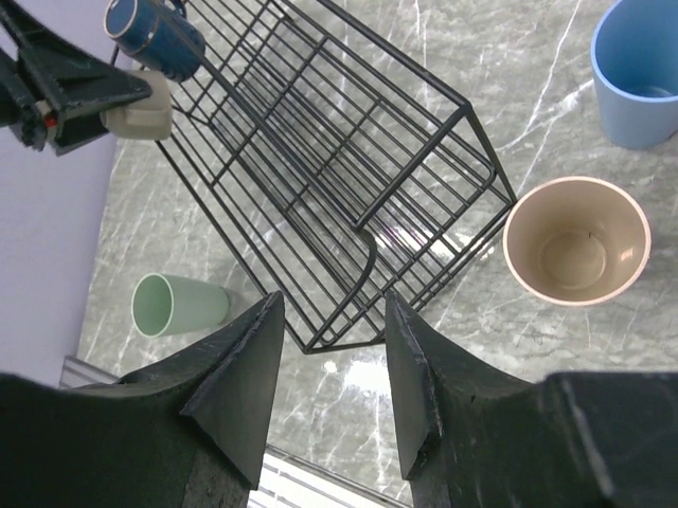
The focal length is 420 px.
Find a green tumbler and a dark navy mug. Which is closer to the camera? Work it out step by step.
Green tumbler: at (177, 296), depth ≈ 48.8 cm
Dark navy mug: at (149, 39), depth ≈ 40.3 cm
Depths: 40.3 < 48.8
Answer: dark navy mug
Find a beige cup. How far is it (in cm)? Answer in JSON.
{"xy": [577, 240], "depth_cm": 38.6}
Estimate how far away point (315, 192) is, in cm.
53.6
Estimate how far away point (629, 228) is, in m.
0.287
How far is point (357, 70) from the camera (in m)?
0.527
